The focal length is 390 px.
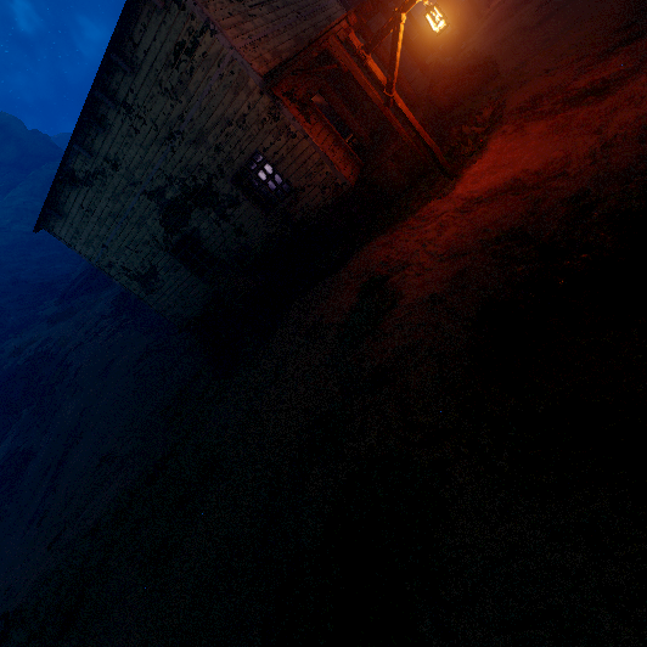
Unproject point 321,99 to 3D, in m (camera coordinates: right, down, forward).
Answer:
(-0.07, -10.38, 18.36)

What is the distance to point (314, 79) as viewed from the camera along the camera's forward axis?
37.0 ft

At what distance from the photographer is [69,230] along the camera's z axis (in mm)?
14158

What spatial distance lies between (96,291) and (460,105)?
35.7 meters

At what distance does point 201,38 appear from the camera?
8913 millimetres

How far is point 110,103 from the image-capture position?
10401 mm

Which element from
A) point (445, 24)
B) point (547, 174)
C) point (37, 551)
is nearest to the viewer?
point (547, 174)

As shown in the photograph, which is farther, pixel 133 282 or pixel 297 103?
pixel 133 282

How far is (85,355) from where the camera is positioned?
2541 cm

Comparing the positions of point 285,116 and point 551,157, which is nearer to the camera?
point 551,157

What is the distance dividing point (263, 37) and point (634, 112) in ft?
28.3

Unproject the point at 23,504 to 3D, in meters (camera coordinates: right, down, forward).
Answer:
(-15.66, 9.47, 20.25)

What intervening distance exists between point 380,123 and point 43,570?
57.2 ft

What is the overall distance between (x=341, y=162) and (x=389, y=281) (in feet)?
15.4

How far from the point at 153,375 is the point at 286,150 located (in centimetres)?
1355

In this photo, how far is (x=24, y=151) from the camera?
8106cm

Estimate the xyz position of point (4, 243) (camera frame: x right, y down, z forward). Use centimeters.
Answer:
(-4478, -1112, 5547)

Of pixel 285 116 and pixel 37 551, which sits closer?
pixel 285 116

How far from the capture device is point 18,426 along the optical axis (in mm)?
26490

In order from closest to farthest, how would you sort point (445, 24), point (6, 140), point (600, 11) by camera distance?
1. point (445, 24)
2. point (600, 11)
3. point (6, 140)

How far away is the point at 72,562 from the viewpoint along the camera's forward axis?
9799 millimetres

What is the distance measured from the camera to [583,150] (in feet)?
18.5

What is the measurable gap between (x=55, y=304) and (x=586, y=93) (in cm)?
4353
